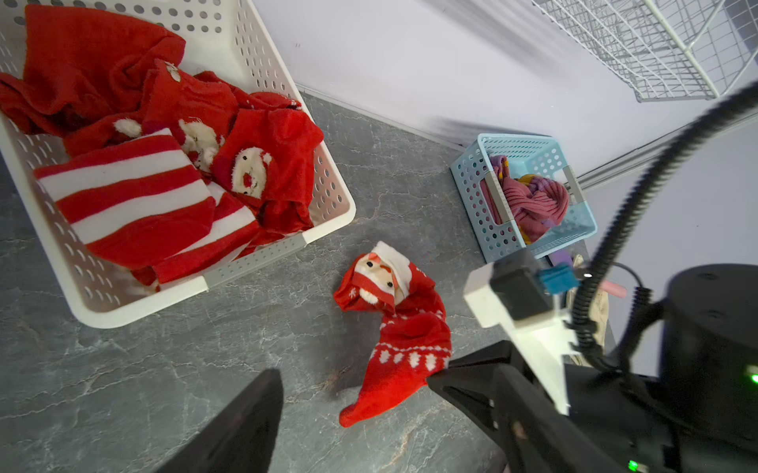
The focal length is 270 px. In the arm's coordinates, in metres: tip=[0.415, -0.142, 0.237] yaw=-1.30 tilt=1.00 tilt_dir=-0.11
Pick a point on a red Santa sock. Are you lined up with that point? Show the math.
Red Santa sock: at (385, 284)
Where the gripper would land if it went straight down: (273, 371)
Offset right in the picture: about 0.090 m
Offset up in the picture: about 0.079 m
Picture right, in the arm's axes = (cos(yaw), sin(yaw)) = (cos(-1.30), sin(-1.30)) = (0.267, -0.964)
Picture up, in the arm's axes = (-sin(yaw), cos(yaw)) = (0.964, 0.267)
Move = offset right * picture right + offset up * picture up = 0.090 * (0.267, -0.964) + 0.079 * (0.964, 0.267) = (0.100, -0.066) m
Goal = tip + move = (0.415, -0.142) + (0.100, -0.066) = (0.515, -0.208) m
Length of the move = sqrt(0.100^2 + (-0.066)^2) = 0.120 m
Lined up (within 0.02 m)? 0.120 >= 0.02, so no
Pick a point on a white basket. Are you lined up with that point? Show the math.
White basket: at (230, 45)
Where the gripper would land if it went straight down: (273, 371)
Offset right in the picture: about -0.115 m
Offset up in the picture: about 0.354 m
Picture right, in the arm's axes = (cos(yaw), sin(yaw)) = (cos(-1.30), sin(-1.30)) = (0.267, -0.964)
Picture up, in the arm's axes = (-sin(yaw), cos(yaw)) = (0.964, 0.267)
Move = offset right * picture right + offset up * picture up = -0.115 * (0.267, -0.964) + 0.354 * (0.964, 0.267) = (0.311, 0.205) m
Goal = tip + move = (0.415, -0.142) + (0.311, 0.205) = (0.726, 0.063) m
Length of the move = sqrt(0.311^2 + 0.205^2) = 0.372 m
Lined up (within 0.02 m)? 0.372 >= 0.02, so no
